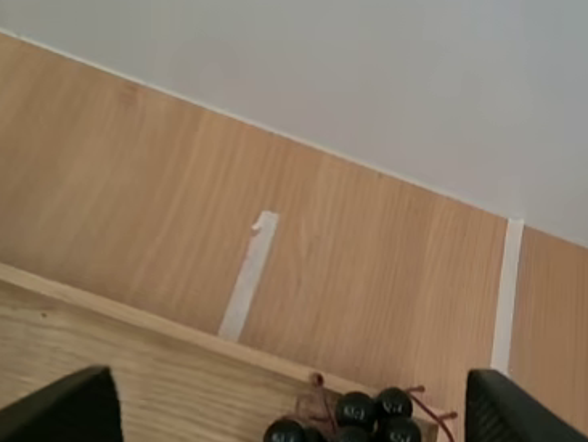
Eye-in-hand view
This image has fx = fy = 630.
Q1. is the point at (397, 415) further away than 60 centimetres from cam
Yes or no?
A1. no

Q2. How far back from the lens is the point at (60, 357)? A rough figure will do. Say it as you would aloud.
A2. thirty-three centimetres

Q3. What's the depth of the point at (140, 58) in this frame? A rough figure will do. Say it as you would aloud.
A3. forty centimetres

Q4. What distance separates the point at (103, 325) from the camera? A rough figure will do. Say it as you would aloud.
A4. thirty-four centimetres

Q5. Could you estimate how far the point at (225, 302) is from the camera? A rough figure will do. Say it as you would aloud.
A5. thirty-seven centimetres

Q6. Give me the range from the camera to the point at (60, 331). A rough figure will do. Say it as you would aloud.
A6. thirty-three centimetres

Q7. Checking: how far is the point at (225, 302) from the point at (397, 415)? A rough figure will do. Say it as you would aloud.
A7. twelve centimetres

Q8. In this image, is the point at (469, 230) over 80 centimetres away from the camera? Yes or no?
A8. no

